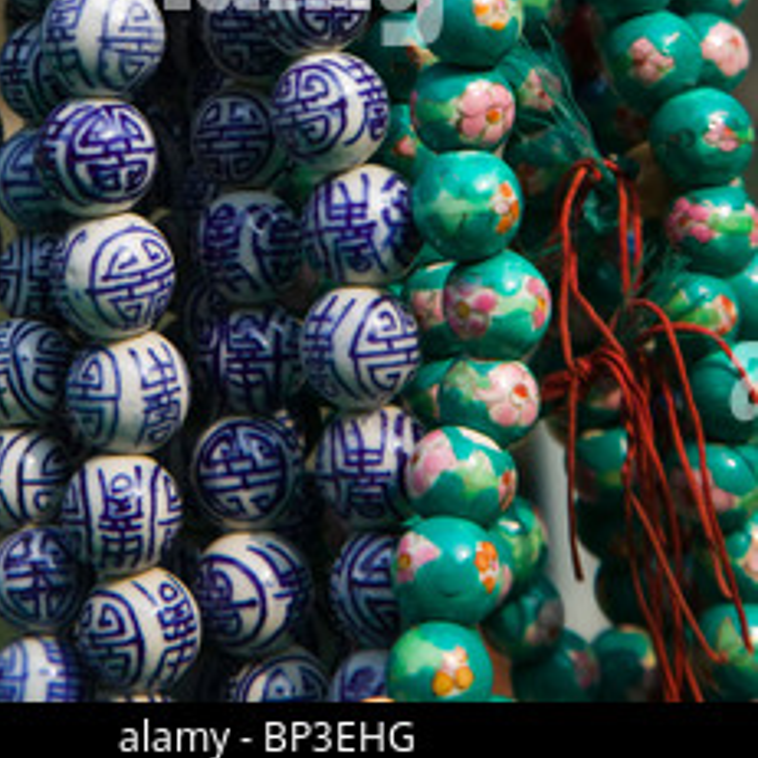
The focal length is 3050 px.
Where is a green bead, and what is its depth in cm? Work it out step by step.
Location: (447, 572)
Edges: (415, 520), (474, 625)
Apparent span = √((474 − 415)² + (625 − 520)²) = 120 px
True span ≈ 1.1 cm
Depth = focal length × true span / apparent span = 3050 × 1.1 / 120 = 28.0 cm
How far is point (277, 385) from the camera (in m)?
0.297
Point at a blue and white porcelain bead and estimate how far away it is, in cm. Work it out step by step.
Location: (113, 277)
Edges: (83, 336), (139, 218)
Apparent span = √((139 − 83)² + (336 − 218)²) = 131 px
True span ≈ 1.2 cm
Depth = focal length × true span / apparent span = 3050 × 1.2 / 131 = 27.9 cm
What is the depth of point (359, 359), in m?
0.287
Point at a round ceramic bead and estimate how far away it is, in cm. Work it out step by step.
Location: (129, 395)
Edges: (73, 428), (182, 362)
Apparent span = √((182 − 73)² + (428 − 362)²) = 127 px
True span ≈ 1.2 cm
Depth = focal length × true span / apparent span = 3050 × 1.2 / 127 = 28.8 cm
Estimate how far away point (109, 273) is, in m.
0.287
